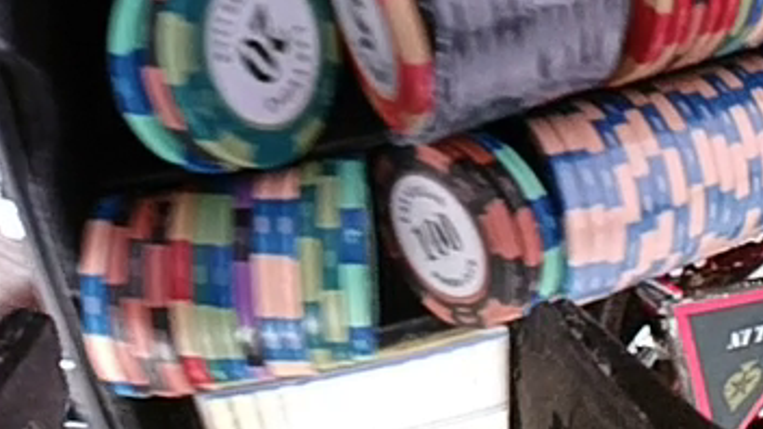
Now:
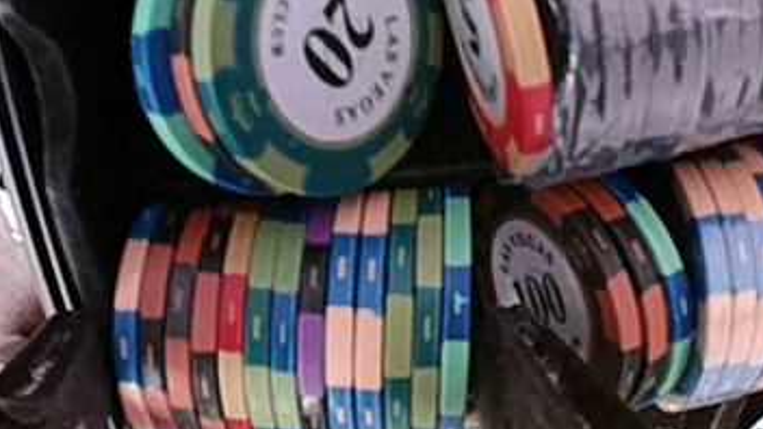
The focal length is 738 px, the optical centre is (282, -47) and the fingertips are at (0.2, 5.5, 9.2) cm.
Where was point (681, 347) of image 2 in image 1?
[553, 254]
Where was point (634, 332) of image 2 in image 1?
[513, 245]
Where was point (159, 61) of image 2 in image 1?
[135, 74]
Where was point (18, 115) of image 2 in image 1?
[16, 130]
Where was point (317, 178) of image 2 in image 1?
[262, 153]
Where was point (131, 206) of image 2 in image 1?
[91, 199]
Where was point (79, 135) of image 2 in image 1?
[59, 141]
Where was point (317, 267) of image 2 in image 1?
[243, 226]
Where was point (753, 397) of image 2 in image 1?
[622, 298]
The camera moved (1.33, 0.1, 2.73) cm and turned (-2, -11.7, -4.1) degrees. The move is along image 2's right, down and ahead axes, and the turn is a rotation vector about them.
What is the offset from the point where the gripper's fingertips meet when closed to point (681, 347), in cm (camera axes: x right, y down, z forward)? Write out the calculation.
Match in image 1: (553, 254)
Lens distortion: too large to triangulate
Estimated depth ≈ 7.5 cm
Right of the camera ≈ 5.1 cm
Down from the camera ≈ 5.0 cm
From the fingertips = (right, down, depth) − fingertips = (5.1, 5.0, 7.5) − (0.2, 5.5, 9.2) = (4.9, -0.5, -1.7) cm
If I closed now, would that point be between the fingertips? maybe
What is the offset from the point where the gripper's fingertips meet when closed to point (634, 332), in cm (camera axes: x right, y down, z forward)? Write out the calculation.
Match in image 1: (513, 245)
Lens distortion: too large to triangulate
Estimated depth ≈ 7.7 cm
Right of the camera ≈ 4.4 cm
Down from the camera ≈ 4.7 cm
From the fingertips = (right, down, depth) − fingertips = (4.4, 4.7, 7.7) − (0.2, 5.5, 9.2) = (4.2, -0.8, -1.5) cm
If I closed now, would that point be between the fingertips? maybe
